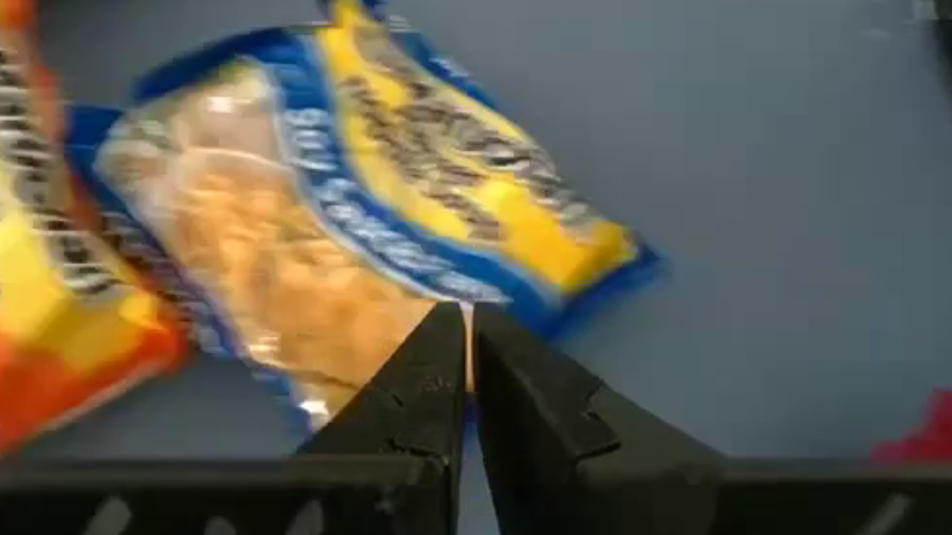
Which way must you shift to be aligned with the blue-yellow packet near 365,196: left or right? Easy: left.
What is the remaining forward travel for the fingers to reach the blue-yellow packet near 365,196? 6.6 cm along the approach axis.
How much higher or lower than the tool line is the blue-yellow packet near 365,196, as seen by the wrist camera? It's 0.3 cm up.
